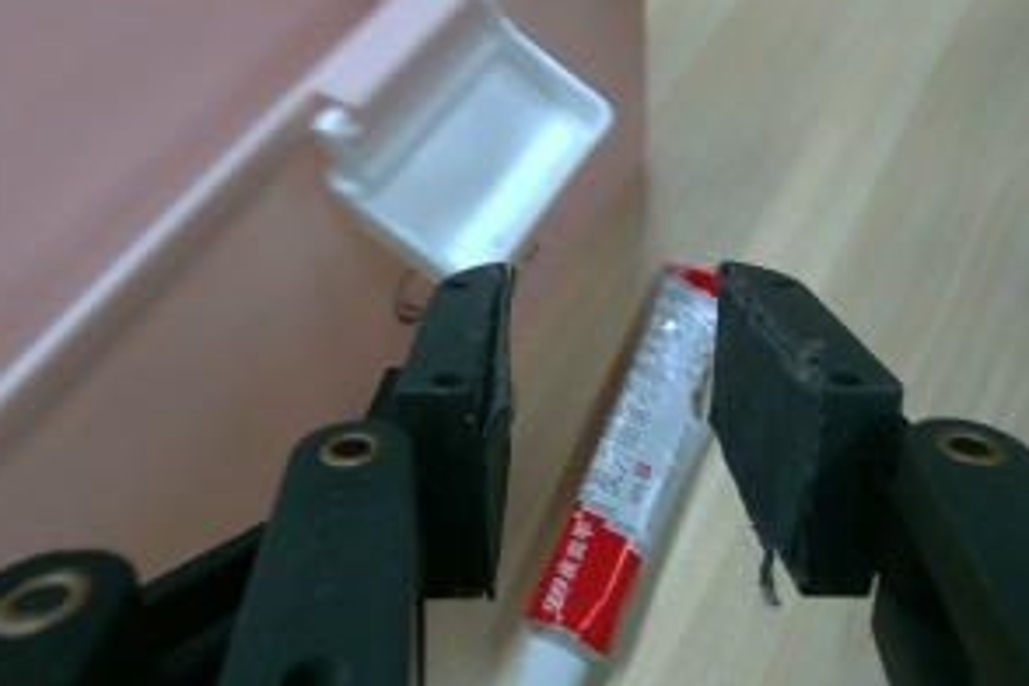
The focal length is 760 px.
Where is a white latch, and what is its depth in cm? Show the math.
Position in the image: (456, 120)
Edge pixels: (358, 28), (538, 219)
Size in pixels = sqrt((538 - 358)**2 + (219 - 28)**2) = 262 px
Physical size ~ 4.2 cm
Distance = focal length * physical size / size in pixels = 760 * 4.2 / 262 = 12.2 cm
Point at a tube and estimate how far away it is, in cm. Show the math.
Position in the image: (659, 432)
Edge pixels: (590, 471), (675, 505)
Size in pixels = sqrt((675 - 590)**2 + (505 - 471)**2) = 92 px
Physical size ~ 2.2 cm
Distance = focal length * physical size / size in pixels = 760 * 2.2 / 92 = 18.2 cm
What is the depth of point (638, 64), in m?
0.223
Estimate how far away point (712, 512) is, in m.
0.196
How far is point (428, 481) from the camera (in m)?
0.072
